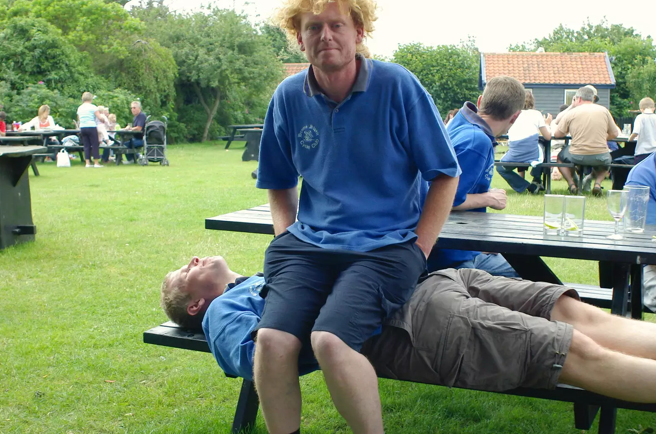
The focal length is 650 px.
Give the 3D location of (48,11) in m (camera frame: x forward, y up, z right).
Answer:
(26.37, 8.36, -11.34)

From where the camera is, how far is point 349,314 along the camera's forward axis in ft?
6.93

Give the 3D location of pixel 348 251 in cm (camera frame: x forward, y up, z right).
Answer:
(233, -12, 7)

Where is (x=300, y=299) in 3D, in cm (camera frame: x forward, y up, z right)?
(223, -29, -10)

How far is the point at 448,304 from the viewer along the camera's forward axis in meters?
2.25

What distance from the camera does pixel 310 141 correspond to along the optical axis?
2537 millimetres

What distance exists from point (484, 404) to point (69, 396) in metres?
2.05

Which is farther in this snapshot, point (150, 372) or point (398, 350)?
point (150, 372)

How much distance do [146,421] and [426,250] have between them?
1.55m

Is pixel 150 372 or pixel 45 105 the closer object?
pixel 150 372

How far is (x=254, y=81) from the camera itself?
102 feet

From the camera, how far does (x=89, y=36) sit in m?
26.9

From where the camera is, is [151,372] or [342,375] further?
[151,372]

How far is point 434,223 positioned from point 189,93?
31.0m

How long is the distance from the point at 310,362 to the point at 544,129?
381 inches

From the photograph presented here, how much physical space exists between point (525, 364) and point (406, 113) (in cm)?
100

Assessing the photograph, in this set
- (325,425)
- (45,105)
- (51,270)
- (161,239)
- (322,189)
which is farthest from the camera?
(45,105)

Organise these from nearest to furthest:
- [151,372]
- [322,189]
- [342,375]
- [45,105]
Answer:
[342,375] → [322,189] → [151,372] → [45,105]

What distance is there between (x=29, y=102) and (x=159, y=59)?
26.1 feet

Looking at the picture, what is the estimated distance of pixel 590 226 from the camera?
3.17 meters

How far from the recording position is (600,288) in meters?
3.65

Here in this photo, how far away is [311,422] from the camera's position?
301cm

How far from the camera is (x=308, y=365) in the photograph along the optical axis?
225cm
